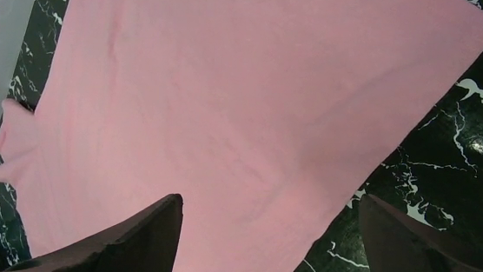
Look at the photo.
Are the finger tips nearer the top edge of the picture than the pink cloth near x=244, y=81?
No.
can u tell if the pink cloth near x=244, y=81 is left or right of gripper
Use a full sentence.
To center on the pink cloth near x=244, y=81, the arm must translate left.
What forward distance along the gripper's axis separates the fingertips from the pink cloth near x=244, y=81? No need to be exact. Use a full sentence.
The approach-axis offset between the TCP and the pink cloth near x=244, y=81 is 17 cm.
